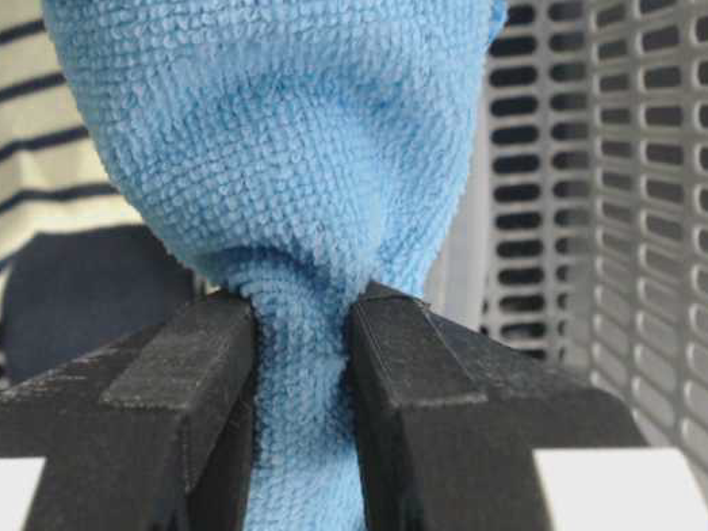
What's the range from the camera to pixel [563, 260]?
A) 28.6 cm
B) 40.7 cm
B

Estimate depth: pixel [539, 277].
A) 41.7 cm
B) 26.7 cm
A

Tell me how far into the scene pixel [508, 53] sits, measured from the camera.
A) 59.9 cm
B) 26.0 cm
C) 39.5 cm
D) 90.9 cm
C

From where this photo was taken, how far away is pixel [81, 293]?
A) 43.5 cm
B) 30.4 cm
B

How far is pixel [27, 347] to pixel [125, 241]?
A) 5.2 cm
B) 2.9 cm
A

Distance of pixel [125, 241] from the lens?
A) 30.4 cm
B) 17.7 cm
A

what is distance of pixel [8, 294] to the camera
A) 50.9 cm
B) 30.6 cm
B

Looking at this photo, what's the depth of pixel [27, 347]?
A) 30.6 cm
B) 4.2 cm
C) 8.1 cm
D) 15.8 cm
A

